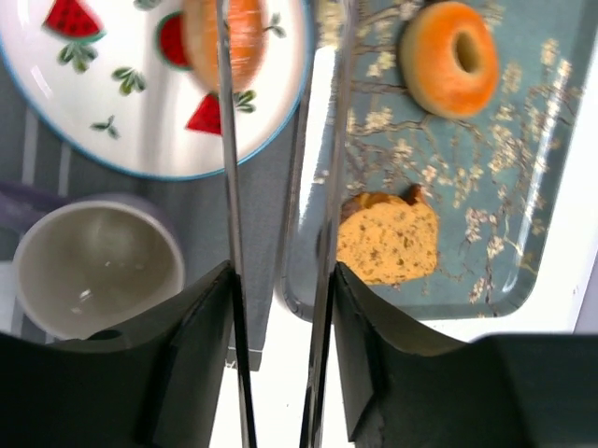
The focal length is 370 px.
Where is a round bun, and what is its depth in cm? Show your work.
Location: (447, 50)
Opposite edges: (403, 72), (496, 49)
Apparent span = √((496 − 403)² + (72 − 49)²) = 96 px
True span ≈ 8.2 cm
Depth = focal length × true span ÷ apparent span = 370 × 8.2 ÷ 96 = 31.6 cm
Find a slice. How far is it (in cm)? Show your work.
Location: (387, 231)
Opposite edges: (381, 193), (393, 284)
Apparent span = √((393 − 381)² + (284 − 193)²) = 92 px
True span ≈ 8.7 cm
Depth = focal length × true span ÷ apparent span = 370 × 8.7 ÷ 92 = 35.0 cm
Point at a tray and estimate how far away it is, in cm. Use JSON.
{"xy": [489, 170], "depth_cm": 38.2}
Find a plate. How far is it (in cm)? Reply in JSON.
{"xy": [100, 67], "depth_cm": 25.3}
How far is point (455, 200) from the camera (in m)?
0.377
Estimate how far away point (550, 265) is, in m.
0.449
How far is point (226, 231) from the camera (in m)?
0.306
